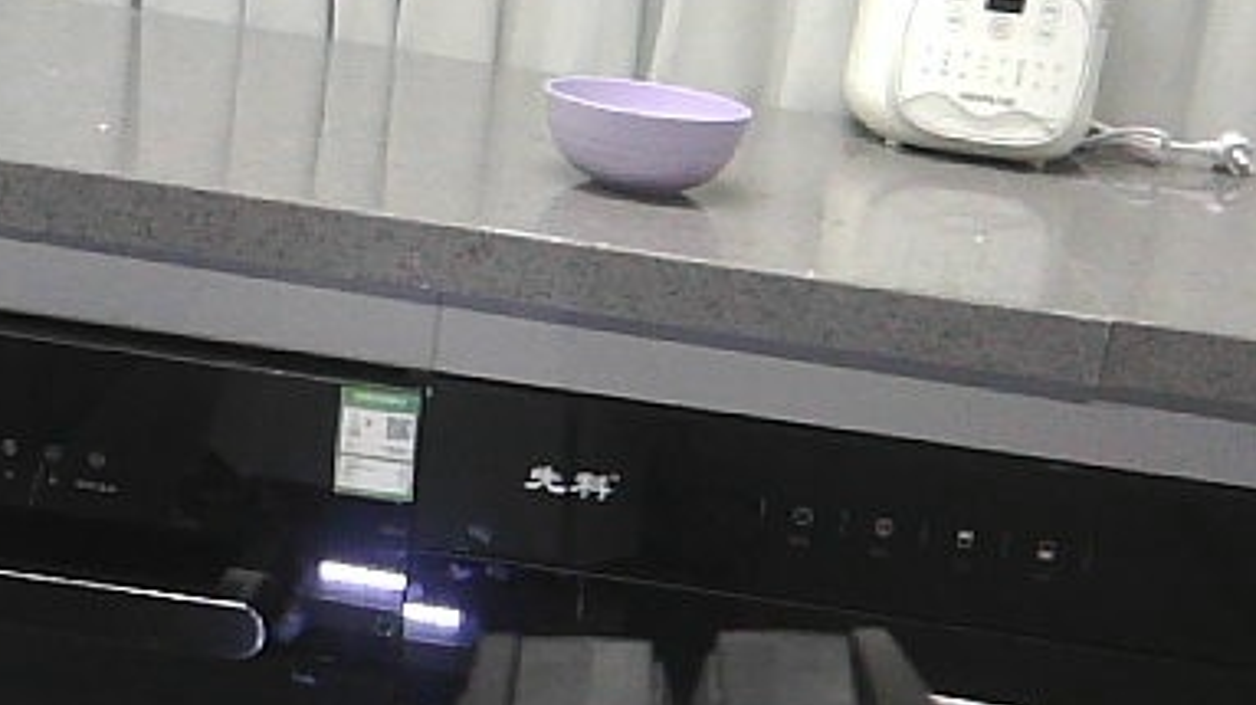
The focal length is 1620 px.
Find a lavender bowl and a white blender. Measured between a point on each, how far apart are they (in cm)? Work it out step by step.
Lavender bowl: pixel (641, 136), depth ≈ 98.0 cm
White blender: pixel (985, 14), depth ≈ 128.4 cm
Difference in the image plane ≈ 29.6 cm
Depth difference = 128.4 - 98.0 = 30.4 cm
Distance = √(difference in the image plane² + depth difference²) = √(29.6² + 30.4²) = 42.4 cm
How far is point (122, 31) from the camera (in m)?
1.361
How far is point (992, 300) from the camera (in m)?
0.892
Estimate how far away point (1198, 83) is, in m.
1.493
